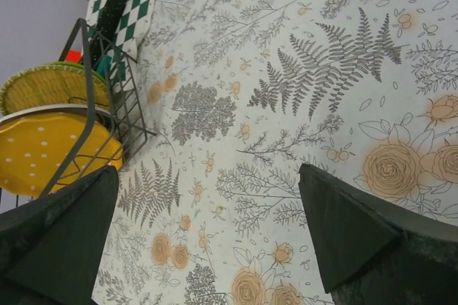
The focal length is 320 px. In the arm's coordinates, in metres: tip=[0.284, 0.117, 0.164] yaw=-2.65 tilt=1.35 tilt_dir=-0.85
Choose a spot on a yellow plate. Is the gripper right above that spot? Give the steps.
Yellow plate: at (24, 149)
Where the gripper would land: (355, 205)
Offset right in the picture ≈ -0.375 m
Offset up in the picture ≈ 0.102 m
Picture right, in the arm's axes = (cos(yaw), sin(yaw)) = (cos(-2.65), sin(-2.65)) = (-0.882, -0.472)
Picture up, in the arm's axes = (-sin(yaw), cos(yaw)) = (0.472, -0.882)
Move = offset right * picture right + offset up * picture up = -0.375 * (-0.882, -0.472) + 0.102 * (0.472, -0.882) = (0.379, 0.087) m
Goal = tip + move = (0.284, 0.117) + (0.379, 0.087) = (0.663, 0.204) m
Distance to move = sqrt(0.379^2 + 0.087^2) = 0.389 m
Lined up (within 0.02 m)? 0.389 >= 0.02, so no
